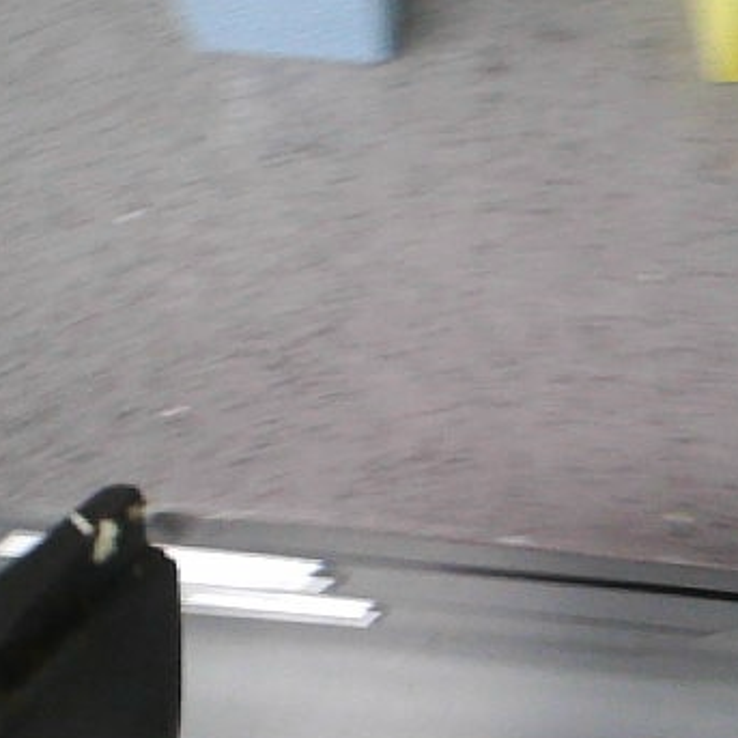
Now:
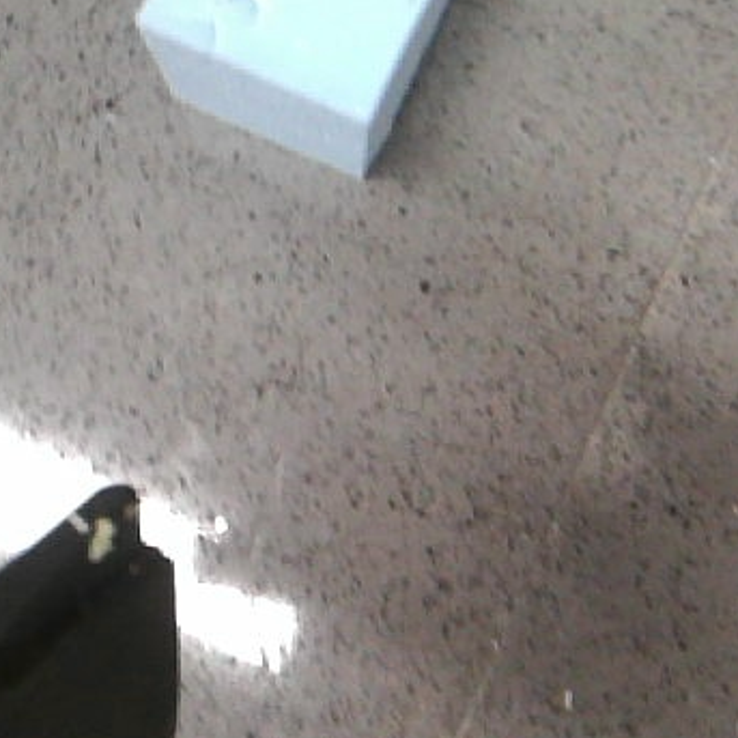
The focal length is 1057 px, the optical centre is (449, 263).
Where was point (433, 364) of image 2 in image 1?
[59, 102]
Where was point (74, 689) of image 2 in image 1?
on the gripper
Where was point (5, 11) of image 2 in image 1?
out of view
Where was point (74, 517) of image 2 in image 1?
on the gripper
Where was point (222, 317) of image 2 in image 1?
out of view
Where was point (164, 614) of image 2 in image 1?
on the gripper
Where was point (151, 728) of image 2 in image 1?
on the gripper
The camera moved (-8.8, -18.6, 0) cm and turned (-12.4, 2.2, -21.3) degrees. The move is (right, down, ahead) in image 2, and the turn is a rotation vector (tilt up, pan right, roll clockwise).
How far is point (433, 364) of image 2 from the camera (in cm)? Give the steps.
Same point in image 1: (59, 102)
Lens distortion: small
Without the rotation = (59, 102) rotated by (12.4, -2.2, 21.3) degrees = (120, -298)
Shift in y = -298 - 364 = -662 px
Pixels from centre = -298 - 263 = -561 px
Depth = (focal length * move down - pixels from centre * move ahead) / shift = (1057 * (-18.6) - (-561) * 0) / (-662) = (-19660.2 - 0) / (-662) = -19660.2 / (-662) = 29.7 cm
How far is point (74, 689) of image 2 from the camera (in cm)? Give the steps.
Same point in image 1: it moves with the camera, so can't triangulate
Depth: about 9.2 cm
